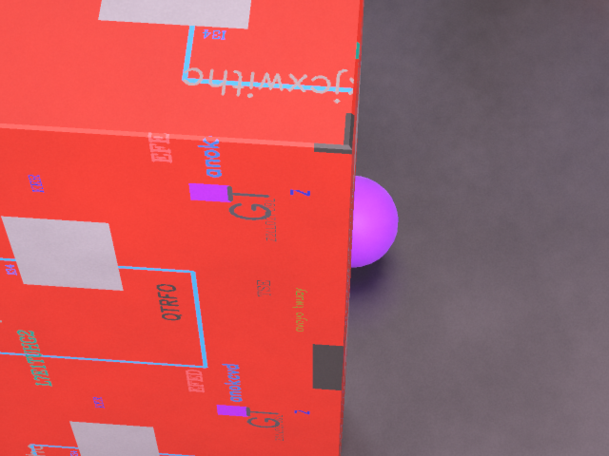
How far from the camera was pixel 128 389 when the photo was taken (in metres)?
0.498

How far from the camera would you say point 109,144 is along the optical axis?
14.73 inches

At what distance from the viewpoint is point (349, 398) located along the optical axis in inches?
25.43

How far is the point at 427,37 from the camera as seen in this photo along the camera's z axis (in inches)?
29.22

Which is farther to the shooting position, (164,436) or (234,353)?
(164,436)

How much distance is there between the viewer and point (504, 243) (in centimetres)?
68.4

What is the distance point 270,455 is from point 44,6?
20.8 cm

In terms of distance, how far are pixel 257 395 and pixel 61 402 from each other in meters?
0.068

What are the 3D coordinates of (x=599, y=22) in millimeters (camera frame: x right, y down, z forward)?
(143, -100, 747)

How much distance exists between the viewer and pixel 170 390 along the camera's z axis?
1.631 ft

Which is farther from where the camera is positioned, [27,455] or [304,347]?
[27,455]

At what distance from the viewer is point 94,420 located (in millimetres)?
523

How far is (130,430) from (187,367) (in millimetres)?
59

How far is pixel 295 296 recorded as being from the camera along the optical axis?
1.426 feet

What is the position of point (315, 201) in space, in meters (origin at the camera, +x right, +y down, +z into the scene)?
(0.003, -0.007, 0.390)

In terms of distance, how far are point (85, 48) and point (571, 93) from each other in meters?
0.388

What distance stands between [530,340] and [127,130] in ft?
1.080

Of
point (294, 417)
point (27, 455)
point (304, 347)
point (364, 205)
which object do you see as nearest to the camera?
point (304, 347)

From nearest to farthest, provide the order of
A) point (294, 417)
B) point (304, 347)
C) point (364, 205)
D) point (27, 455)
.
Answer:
point (304, 347) < point (294, 417) < point (27, 455) < point (364, 205)

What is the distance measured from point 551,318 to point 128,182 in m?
0.319

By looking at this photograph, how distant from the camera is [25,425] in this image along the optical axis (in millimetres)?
531

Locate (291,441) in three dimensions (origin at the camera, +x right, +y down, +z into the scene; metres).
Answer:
(-0.004, 0.073, 0.526)

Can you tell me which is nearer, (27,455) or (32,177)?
(32,177)
